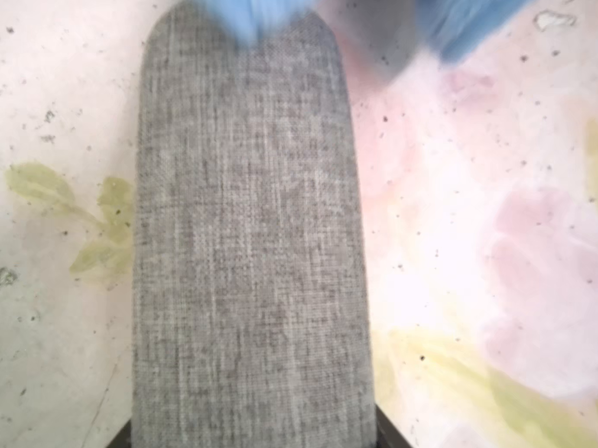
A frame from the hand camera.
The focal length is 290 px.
Q1. How far does the cloth at x=272, y=120 sit to either side of the jaws?
A1. 0.003 m right.

Q2. What is the forward (approach-axis) distance from the jaw tips to the cloth at x=272, y=120?
A2. Around 0.012 m.

Q3. For the gripper to line up with the cloth at x=272, y=120, what vertical move in the tool frame is needed?
A3. 0.083 m up.

